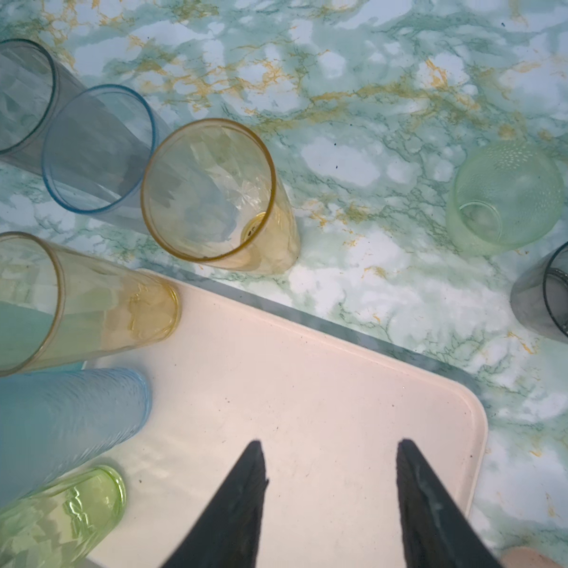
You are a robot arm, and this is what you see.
### To centre the tall amber tumbler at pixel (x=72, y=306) in the frame, would a left or right pan of the camera help?
left

### If the image were rotated by two quarter turns, would the tall amber tumbler sit on the right or left?
right

